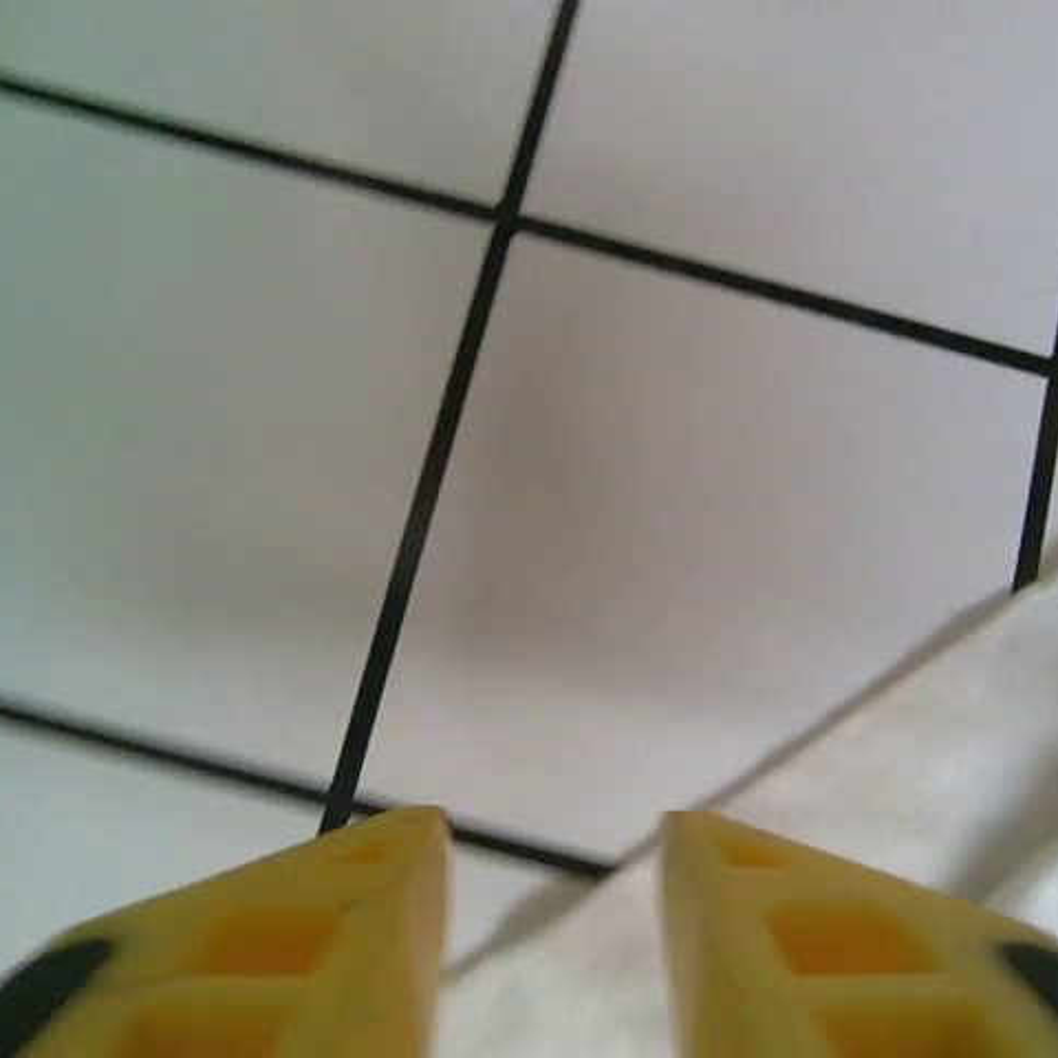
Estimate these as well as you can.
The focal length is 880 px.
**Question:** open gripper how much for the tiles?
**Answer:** 3.2 inches

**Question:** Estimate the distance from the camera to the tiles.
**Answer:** 5.7 inches

